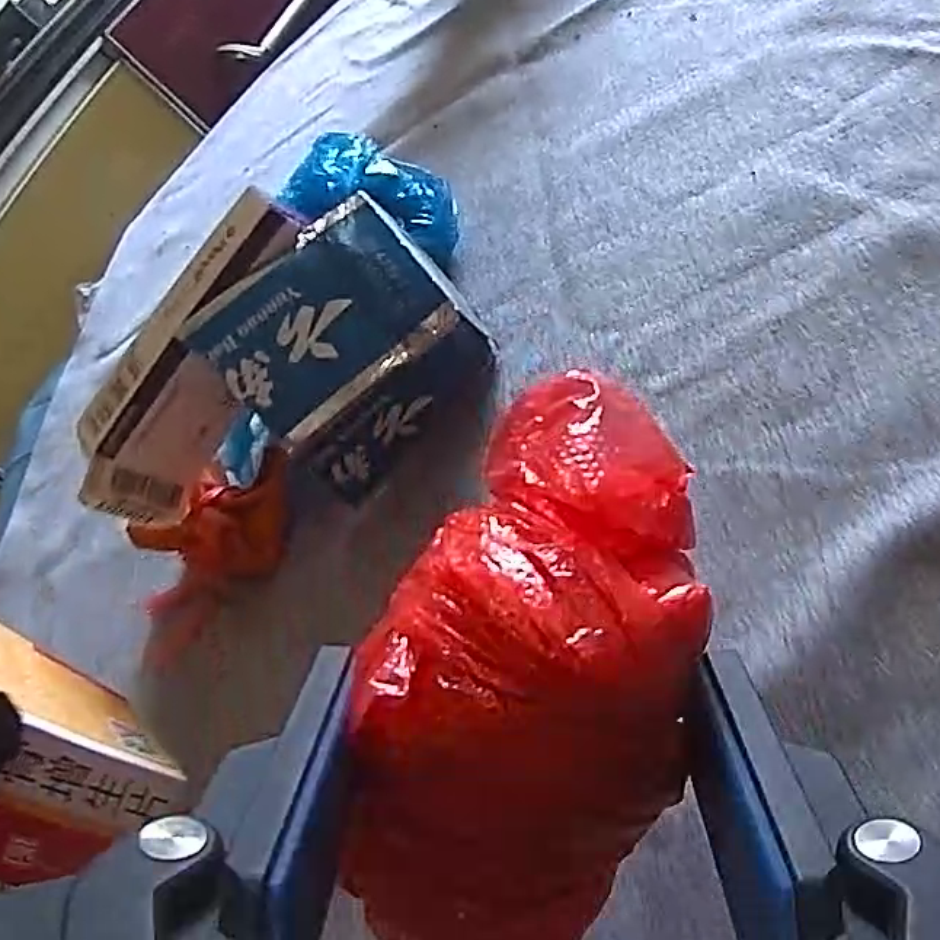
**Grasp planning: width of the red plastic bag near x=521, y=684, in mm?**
44 mm

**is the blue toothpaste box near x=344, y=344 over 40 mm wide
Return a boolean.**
True

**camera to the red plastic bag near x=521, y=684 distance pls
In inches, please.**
Somewhere near 3.9 in.

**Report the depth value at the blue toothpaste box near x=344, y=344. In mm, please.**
It's about 248 mm away.

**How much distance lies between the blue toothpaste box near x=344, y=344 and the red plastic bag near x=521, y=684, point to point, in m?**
0.167 m

